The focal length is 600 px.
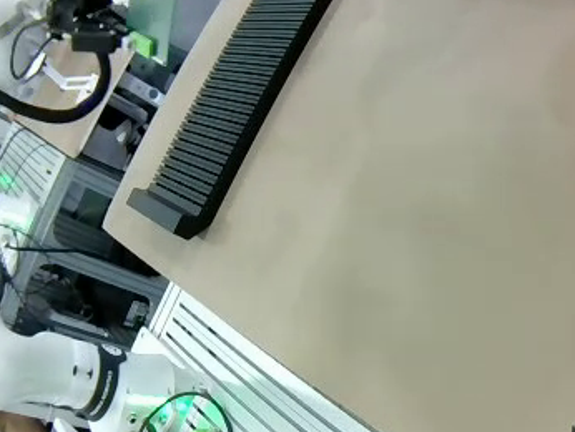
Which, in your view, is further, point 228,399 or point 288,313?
point 228,399

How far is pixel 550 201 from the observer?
49.4 cm

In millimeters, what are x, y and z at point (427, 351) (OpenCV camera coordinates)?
(127, 123, 524)

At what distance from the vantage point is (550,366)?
1.431 feet

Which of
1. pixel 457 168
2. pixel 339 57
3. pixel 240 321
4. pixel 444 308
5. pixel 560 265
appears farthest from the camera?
pixel 339 57

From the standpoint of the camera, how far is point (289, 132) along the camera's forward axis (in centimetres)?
79.1

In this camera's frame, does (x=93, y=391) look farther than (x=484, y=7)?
Yes

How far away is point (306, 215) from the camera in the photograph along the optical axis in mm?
707

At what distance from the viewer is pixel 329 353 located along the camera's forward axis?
1.982 feet

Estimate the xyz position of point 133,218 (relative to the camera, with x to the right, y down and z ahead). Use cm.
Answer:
(-26.3, 0.1, 100.2)

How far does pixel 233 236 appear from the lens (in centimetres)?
79.1

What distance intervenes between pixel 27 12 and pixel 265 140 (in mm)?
383

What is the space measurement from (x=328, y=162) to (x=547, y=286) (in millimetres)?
327

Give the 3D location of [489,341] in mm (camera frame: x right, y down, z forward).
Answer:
(172, 107, 485)

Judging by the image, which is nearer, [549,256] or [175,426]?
[549,256]

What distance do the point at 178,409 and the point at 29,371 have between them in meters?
0.264

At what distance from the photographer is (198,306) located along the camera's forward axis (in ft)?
3.440

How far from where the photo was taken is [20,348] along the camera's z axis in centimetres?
82.0

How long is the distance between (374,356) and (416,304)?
0.214ft

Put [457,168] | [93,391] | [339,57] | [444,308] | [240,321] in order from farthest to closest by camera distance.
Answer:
[93,391], [339,57], [240,321], [457,168], [444,308]

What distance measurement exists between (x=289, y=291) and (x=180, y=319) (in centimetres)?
45.3

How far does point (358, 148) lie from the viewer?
0.691m

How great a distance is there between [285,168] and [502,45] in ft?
1.027
